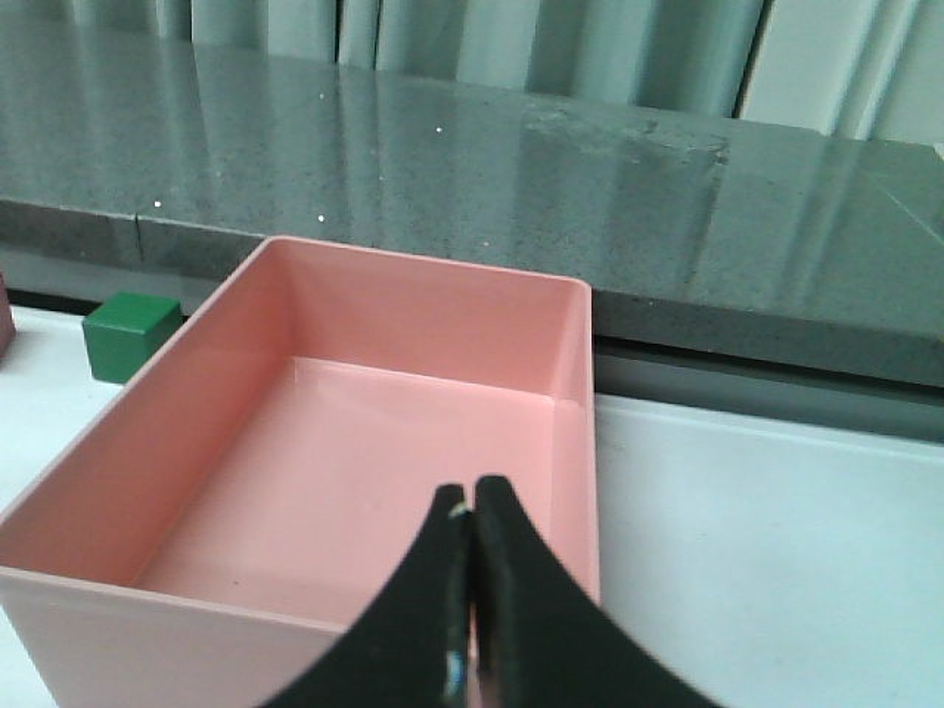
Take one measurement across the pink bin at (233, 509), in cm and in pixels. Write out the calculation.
Actual size ≈ 24.8 cm
Edge pixels: (38, 479), (594, 461)
Size in pixels = √((594 − 38)² + (479 − 461)²) = 556 px
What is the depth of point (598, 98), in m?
1.12
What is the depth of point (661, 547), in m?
0.45
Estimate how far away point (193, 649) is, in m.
0.28
